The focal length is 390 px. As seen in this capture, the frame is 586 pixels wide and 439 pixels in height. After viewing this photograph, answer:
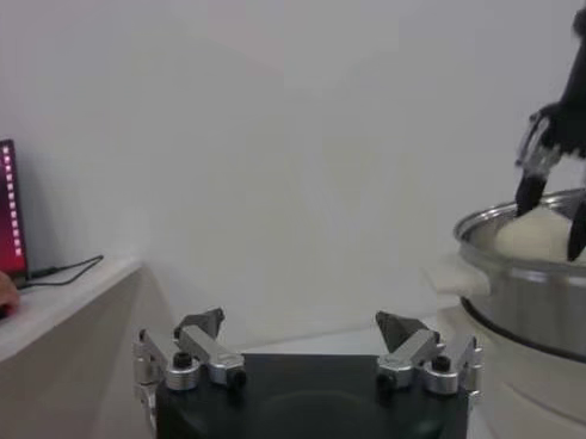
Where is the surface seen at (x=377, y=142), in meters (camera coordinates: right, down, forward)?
(0.141, -0.128, 0.657)

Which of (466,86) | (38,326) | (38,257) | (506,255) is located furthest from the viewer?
(38,257)

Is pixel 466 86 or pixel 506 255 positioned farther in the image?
pixel 466 86

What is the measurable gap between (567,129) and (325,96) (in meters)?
0.39

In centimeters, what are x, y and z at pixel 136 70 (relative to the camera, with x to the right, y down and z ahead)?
(-26.4, -25.0, 65.6)

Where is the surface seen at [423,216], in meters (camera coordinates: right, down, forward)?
(0.222, -0.005, 0.674)

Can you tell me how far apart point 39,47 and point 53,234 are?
0.33m

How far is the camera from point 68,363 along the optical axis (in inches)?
29.50

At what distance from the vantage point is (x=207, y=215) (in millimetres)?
690

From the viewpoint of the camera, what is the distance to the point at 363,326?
27.80 inches

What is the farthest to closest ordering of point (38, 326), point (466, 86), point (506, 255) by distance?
1. point (466, 86)
2. point (38, 326)
3. point (506, 255)

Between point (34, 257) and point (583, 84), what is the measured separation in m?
0.84

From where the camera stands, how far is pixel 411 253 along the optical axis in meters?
0.69

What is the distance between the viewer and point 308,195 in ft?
2.22

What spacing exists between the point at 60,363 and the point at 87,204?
32.3cm

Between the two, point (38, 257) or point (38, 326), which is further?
point (38, 257)

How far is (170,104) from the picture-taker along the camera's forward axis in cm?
66.2

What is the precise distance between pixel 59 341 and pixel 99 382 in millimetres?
111

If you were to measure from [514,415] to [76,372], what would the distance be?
750 millimetres

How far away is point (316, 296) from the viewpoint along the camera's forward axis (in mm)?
707

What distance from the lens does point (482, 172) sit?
2.151ft

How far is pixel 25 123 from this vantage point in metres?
0.68
